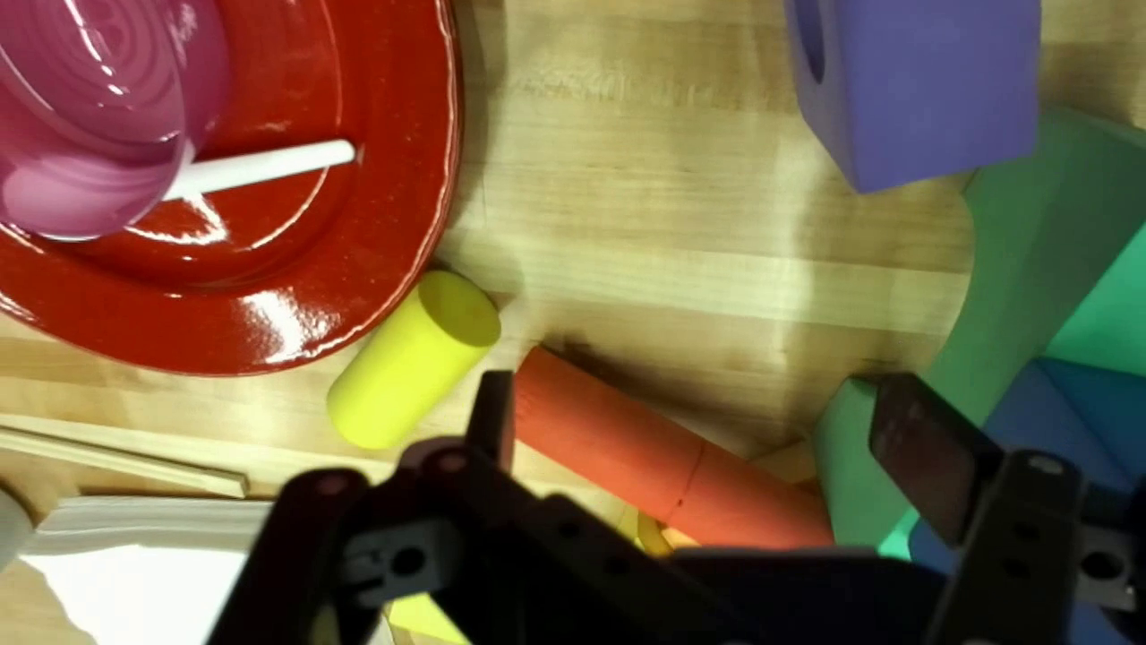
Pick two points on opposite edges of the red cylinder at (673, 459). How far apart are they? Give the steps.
Real size ~ 3.6 cm
Edges: (646, 513), (689, 431)
Size in the image = sqrt((689 - 646)**2 + (513 - 431)**2) = 93 px
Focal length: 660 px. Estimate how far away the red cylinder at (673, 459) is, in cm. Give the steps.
Depth = focal length * real size / size in the image = 660 * 3.6 / 93 = 25.5 cm
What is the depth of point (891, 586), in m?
0.088
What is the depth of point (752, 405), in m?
0.280
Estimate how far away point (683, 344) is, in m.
0.268
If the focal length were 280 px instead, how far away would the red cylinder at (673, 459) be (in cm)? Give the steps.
Depth = focal length * real size / size in the image = 280 * 3.6 / 93 = 10.8 cm
